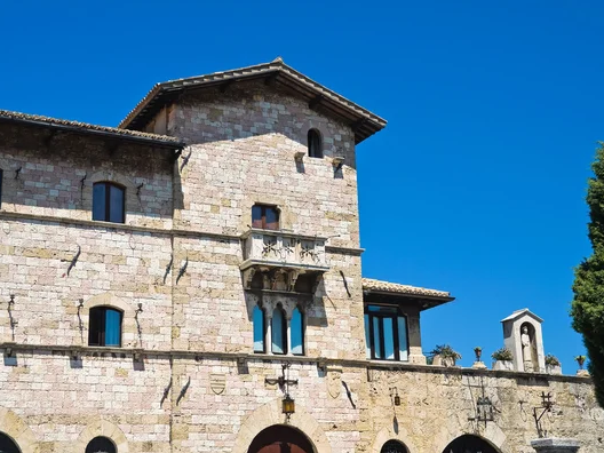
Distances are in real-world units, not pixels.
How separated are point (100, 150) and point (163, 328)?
5.49 m

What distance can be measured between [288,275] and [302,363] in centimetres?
269

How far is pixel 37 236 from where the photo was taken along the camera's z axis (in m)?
25.7

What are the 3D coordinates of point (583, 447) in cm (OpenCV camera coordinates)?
(974, 765, 3250)

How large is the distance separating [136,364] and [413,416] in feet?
30.3

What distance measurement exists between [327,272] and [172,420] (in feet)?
22.8

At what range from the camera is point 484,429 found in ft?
102

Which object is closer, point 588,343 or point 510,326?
point 588,343

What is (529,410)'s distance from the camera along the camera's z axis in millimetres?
32063

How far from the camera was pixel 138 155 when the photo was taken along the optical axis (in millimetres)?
27812

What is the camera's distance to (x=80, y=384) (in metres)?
25.1

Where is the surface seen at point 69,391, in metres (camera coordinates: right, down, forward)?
(-6.17, 4.38, 24.94)

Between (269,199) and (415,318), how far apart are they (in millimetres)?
7387

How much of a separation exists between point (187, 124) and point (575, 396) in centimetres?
1654

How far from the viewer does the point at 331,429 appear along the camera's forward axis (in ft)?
92.5

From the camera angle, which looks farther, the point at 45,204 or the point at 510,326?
the point at 510,326

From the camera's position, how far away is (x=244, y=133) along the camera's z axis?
29.8 meters

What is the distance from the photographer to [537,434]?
31.8 meters

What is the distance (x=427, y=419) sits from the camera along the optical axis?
30047 mm

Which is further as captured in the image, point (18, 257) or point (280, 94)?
point (280, 94)

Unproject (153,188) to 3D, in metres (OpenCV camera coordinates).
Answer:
(-4.38, -1.13, 27.78)
